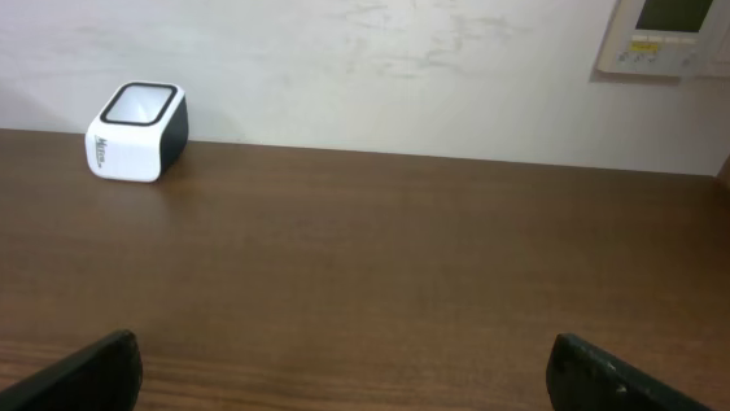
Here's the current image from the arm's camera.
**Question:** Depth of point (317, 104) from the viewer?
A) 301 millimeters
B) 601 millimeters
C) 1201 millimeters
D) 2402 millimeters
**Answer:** B

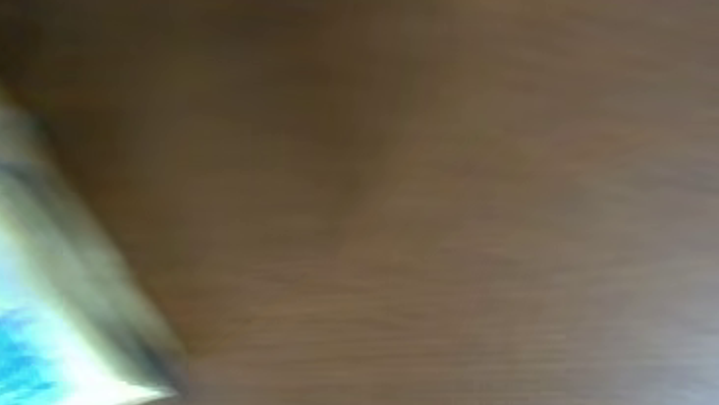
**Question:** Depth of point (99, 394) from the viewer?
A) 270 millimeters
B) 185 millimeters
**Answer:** B

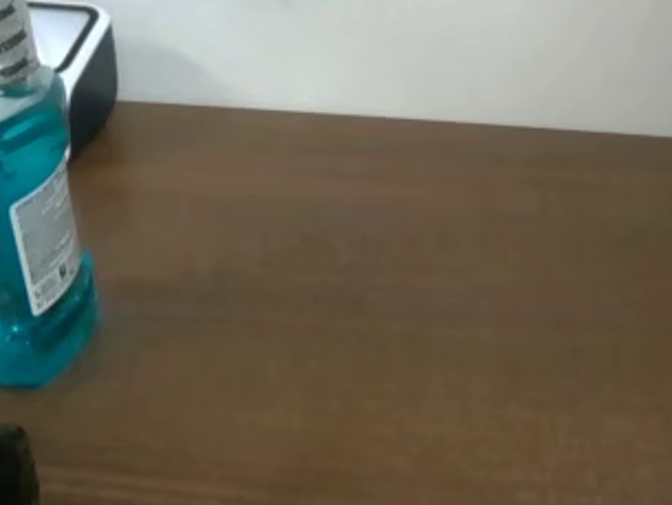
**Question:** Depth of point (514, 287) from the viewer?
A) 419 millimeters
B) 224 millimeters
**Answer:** A

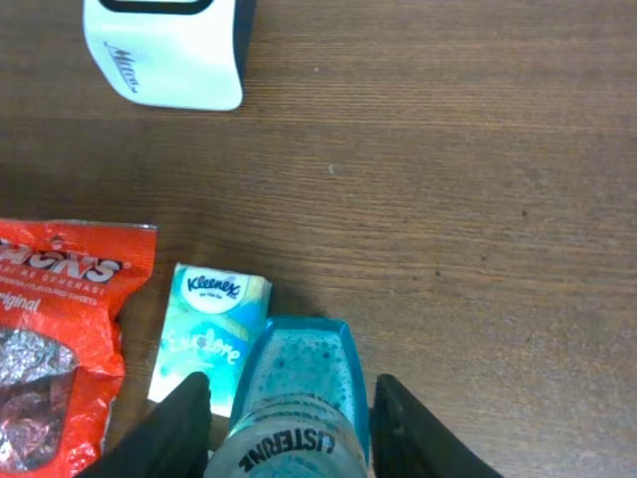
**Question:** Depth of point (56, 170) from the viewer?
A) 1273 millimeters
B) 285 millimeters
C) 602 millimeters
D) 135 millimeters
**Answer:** B

